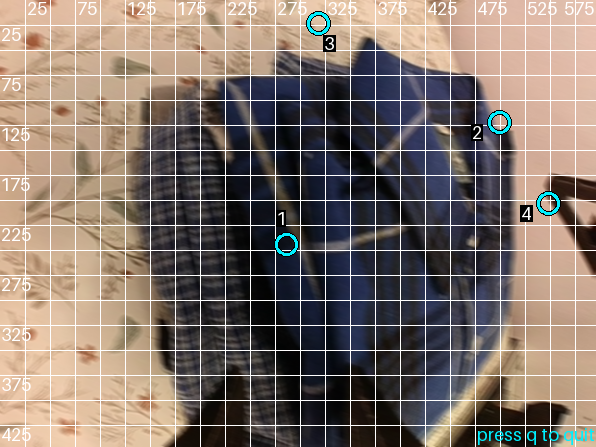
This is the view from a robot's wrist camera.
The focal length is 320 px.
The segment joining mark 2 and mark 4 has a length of 7.0 in.
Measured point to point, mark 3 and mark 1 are 11.5 in apart.
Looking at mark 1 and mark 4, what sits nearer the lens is mark 1.
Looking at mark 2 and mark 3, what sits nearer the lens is mark 3.
